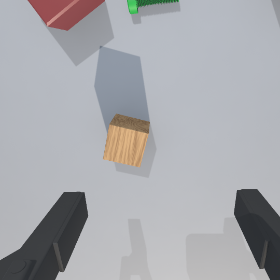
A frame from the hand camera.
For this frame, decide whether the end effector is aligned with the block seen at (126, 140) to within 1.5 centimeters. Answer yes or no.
no
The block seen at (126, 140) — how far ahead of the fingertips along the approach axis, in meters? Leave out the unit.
0.079
